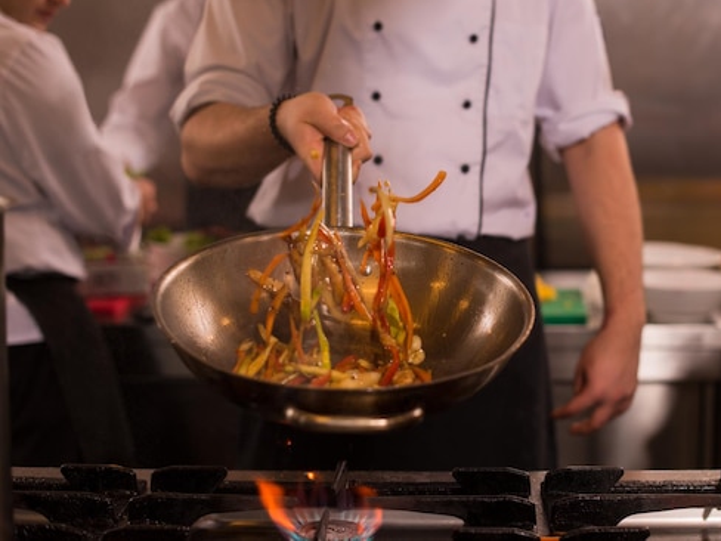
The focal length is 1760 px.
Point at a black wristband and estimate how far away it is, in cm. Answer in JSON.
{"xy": [277, 127], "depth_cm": 173.2}
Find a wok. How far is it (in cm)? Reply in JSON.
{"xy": [436, 296], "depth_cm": 163.7}
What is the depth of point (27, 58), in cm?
208.8
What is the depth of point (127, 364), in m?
2.124
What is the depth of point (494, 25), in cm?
200.1
